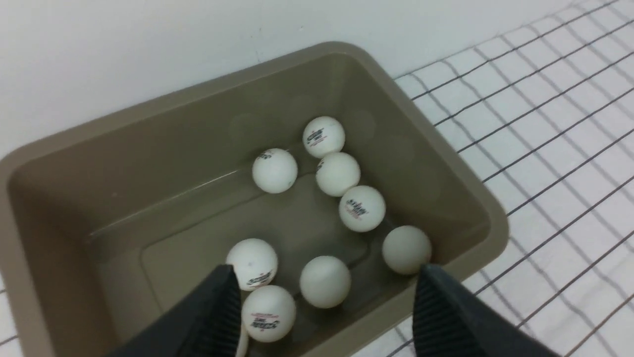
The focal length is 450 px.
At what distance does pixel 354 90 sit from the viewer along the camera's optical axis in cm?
39.2

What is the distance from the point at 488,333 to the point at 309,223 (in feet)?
1.020

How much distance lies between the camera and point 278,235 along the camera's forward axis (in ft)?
1.248

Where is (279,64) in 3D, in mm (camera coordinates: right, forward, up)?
(-32, 365, 98)

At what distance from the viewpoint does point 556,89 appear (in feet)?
1.723

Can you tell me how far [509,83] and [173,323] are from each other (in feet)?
1.714

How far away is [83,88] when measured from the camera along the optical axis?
301 mm

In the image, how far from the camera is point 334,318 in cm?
34.9

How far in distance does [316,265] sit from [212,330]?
248mm

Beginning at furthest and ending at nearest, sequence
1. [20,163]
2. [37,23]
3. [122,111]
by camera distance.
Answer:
[122,111] > [20,163] > [37,23]

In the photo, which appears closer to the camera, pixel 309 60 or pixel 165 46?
pixel 165 46

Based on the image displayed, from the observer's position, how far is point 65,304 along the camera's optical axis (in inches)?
10.99

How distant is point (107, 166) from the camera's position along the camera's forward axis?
0.328 m

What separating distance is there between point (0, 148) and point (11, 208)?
51 millimetres

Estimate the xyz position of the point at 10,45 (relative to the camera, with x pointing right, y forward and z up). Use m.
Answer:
(-0.175, 0.253, 0.078)

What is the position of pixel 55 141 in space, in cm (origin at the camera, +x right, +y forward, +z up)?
(-17.6, 30.0, 2.9)

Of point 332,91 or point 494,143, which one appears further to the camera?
point 494,143

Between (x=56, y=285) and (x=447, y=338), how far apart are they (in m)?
0.270

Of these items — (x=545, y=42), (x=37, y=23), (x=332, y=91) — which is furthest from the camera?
(x=545, y=42)

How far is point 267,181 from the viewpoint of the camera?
14.79 inches

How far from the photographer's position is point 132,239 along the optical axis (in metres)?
0.363

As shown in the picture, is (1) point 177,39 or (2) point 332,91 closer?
(1) point 177,39

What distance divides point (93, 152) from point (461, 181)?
0.261 meters
